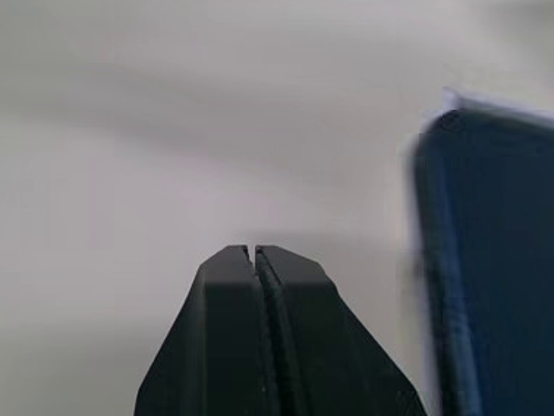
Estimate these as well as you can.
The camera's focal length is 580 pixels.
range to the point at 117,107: 143 millimeters
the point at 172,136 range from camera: 141 millimeters
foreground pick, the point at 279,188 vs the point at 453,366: The point at 453,366
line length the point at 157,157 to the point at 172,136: 8 millimeters
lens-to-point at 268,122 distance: 147 millimeters
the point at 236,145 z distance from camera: 142 millimeters
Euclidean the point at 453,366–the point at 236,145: 73 millimeters
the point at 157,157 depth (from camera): 137 millimeters
